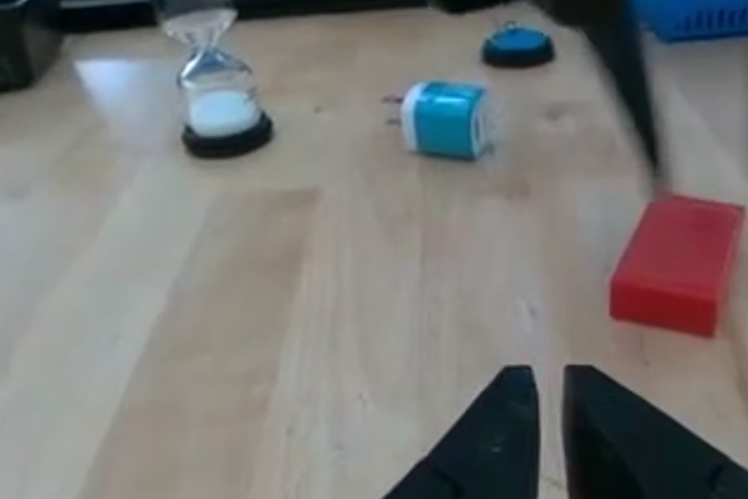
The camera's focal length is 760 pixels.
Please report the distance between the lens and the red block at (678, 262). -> 25.1 centimetres.
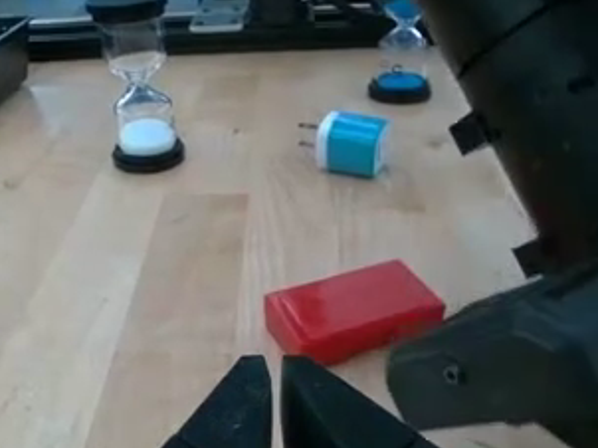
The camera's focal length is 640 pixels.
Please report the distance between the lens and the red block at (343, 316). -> 24.0 centimetres.
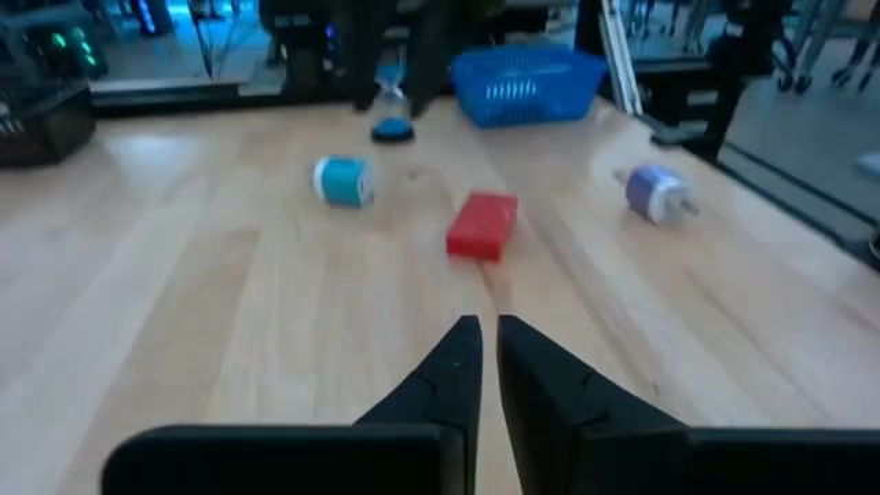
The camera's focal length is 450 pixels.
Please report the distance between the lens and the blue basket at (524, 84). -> 45.0 centimetres.
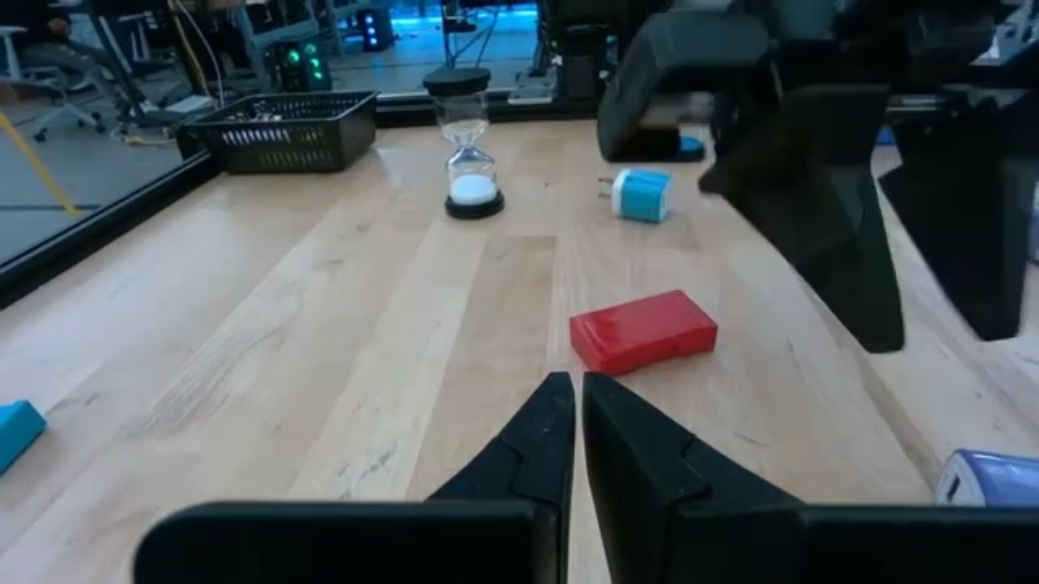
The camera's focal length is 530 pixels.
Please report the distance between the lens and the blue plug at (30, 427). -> 23.0 centimetres.
